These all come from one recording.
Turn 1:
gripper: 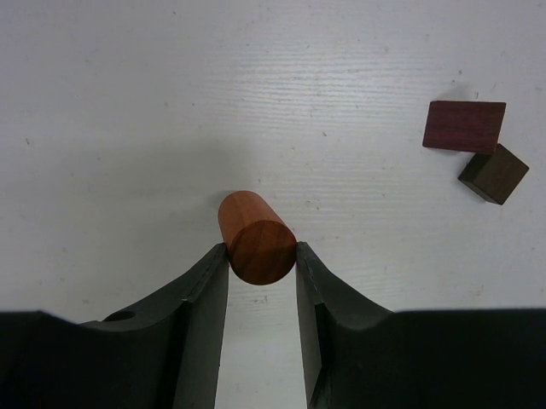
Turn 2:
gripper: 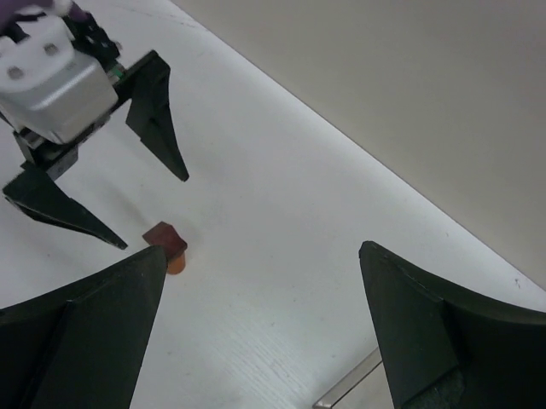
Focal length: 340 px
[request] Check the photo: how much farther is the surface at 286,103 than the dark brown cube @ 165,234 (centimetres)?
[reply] 25.8 cm
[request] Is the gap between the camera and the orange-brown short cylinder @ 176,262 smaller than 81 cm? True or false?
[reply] true
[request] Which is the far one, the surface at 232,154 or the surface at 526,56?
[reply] the surface at 232,154
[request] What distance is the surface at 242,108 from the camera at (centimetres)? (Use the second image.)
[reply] 60.2 cm
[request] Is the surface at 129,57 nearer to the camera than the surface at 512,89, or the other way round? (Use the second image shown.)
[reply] the surface at 512,89
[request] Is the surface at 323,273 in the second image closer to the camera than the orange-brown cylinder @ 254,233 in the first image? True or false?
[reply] false
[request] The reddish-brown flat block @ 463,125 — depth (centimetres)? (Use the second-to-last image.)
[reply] 20.2 cm
